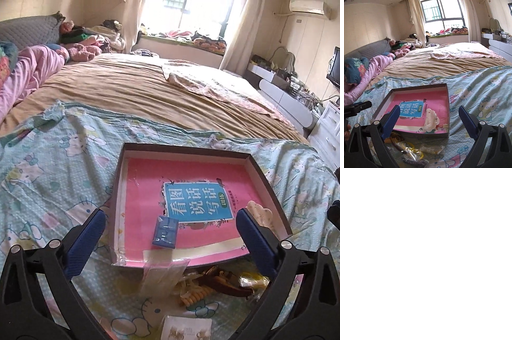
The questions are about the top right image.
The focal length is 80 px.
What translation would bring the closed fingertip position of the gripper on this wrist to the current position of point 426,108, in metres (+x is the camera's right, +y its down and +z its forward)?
(-0.009, 0.056, 0.162)

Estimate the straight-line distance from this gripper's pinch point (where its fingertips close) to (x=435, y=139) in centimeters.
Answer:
13.5

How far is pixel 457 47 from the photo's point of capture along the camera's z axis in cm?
105.2

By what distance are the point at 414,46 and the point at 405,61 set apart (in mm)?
1289

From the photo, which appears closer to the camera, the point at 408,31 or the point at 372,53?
the point at 372,53

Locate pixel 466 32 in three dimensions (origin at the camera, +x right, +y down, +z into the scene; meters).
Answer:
(1.284, -1.732, 2.008)

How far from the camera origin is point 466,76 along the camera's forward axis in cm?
39.3

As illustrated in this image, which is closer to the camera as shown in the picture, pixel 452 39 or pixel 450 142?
pixel 450 142

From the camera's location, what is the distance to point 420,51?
4.406 ft

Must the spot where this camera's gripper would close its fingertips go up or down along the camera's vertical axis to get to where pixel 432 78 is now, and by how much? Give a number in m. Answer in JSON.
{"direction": "up", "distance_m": 0.072}

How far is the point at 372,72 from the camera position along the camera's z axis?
768 mm

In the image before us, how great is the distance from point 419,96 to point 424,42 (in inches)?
92.55

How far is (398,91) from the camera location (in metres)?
0.411

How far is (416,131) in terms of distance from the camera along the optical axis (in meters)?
0.217

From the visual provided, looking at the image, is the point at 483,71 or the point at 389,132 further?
the point at 483,71

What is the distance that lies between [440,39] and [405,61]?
6.504 feet

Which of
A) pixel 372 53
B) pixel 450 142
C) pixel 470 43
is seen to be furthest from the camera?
pixel 372 53

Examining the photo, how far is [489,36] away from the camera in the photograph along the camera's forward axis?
1.318 m

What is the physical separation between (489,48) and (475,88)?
2141 millimetres

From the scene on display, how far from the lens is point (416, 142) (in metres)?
0.186

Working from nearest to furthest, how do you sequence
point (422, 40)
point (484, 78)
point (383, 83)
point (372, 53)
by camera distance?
1. point (484, 78)
2. point (383, 83)
3. point (372, 53)
4. point (422, 40)

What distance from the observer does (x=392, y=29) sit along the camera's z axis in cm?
208.5

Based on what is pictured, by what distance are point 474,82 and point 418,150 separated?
344 mm

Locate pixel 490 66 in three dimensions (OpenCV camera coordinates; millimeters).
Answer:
(450, -127, 425)

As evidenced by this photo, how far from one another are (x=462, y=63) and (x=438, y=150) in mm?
589

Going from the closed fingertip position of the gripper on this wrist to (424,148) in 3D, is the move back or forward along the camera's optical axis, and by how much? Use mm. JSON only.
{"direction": "forward", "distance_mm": 24}

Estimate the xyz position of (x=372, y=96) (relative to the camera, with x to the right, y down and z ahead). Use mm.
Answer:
(-400, 92, 465)
